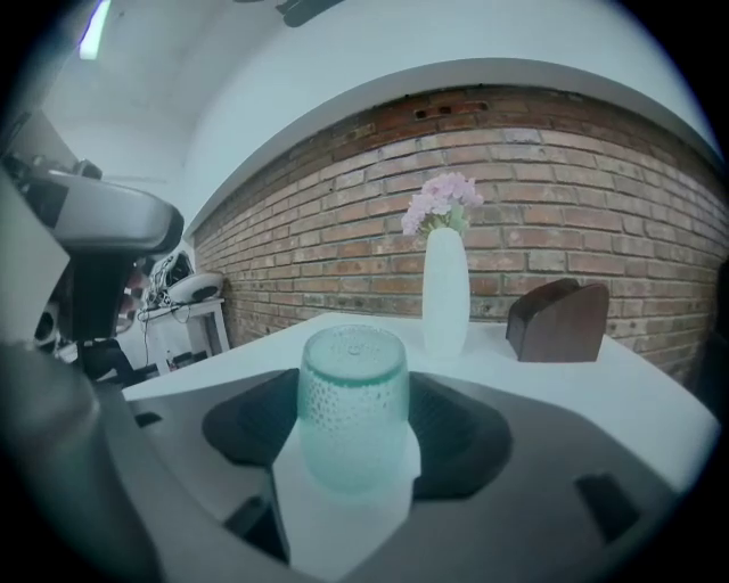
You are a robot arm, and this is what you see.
**In three-dimensional space, how far apart are the dimpled cup @ 353,399 and point 371,317, in cm? Just the number.**
45.1

**Determine whether point 347,417 or point 370,268 is closer to the camera.**
point 347,417

**What is the distance between the camera and point 276,345, in cm? Just the number.**
34.8

